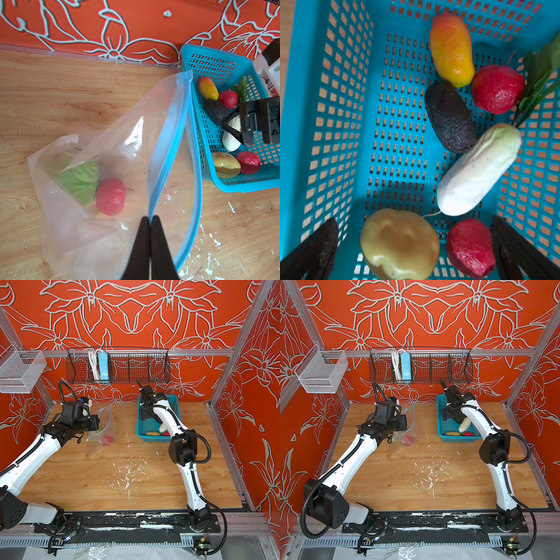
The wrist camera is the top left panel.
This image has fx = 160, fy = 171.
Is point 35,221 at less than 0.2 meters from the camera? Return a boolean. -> False
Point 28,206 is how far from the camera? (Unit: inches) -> 11.6 inches.
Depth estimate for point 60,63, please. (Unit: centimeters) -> It's roughly 40.7 centimeters from the lens.
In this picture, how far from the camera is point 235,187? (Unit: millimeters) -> I'd say 294 millimeters.
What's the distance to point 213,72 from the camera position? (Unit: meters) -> Approximately 0.478 meters.
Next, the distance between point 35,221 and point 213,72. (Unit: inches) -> Estimated: 22.2 inches.
